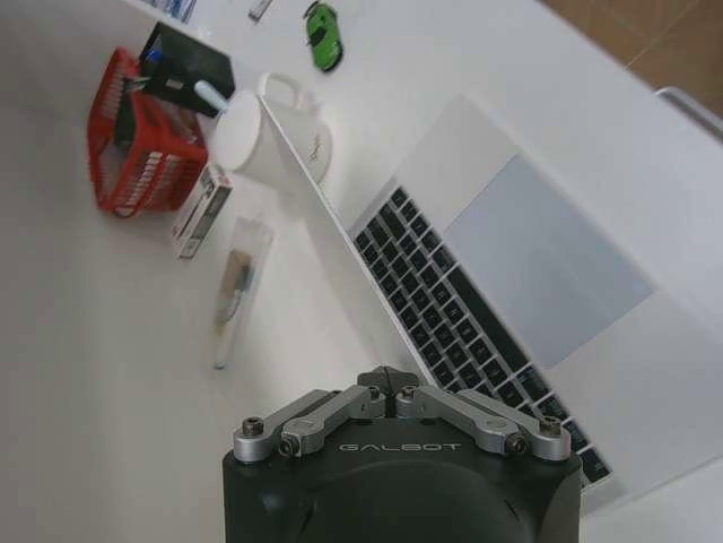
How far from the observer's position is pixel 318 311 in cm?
48.2

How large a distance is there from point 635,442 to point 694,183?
0.516ft

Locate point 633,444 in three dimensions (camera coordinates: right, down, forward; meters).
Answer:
(0.161, 0.098, 0.262)

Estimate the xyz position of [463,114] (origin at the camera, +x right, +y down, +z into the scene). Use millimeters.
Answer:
(84, -136, 369)

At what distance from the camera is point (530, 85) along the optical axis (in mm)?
340

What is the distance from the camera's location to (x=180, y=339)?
25.26 inches

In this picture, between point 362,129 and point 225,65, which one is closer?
point 362,129

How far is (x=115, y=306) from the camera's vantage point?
0.611m

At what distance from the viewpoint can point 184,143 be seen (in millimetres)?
668

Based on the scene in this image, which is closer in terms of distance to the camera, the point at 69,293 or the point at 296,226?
the point at 296,226

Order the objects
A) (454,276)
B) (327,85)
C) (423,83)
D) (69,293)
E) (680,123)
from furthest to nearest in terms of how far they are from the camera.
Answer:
(69,293)
(327,85)
(423,83)
(454,276)
(680,123)

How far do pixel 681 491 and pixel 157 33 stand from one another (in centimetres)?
75.2

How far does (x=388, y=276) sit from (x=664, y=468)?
24.1 centimetres

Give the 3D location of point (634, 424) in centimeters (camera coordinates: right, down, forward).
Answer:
(16.2, 8.7, 26.3)

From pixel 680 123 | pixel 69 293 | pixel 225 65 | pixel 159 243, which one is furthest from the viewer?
pixel 159 243

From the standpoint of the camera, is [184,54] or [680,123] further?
[184,54]

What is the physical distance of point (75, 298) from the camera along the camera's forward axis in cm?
58.0

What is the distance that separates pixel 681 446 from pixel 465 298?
0.531 feet

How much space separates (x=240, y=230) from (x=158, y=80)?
0.242 metres

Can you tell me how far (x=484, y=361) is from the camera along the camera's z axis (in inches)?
13.13

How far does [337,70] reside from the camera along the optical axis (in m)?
0.503

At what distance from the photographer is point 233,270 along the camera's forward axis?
0.581 m

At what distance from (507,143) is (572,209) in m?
0.075
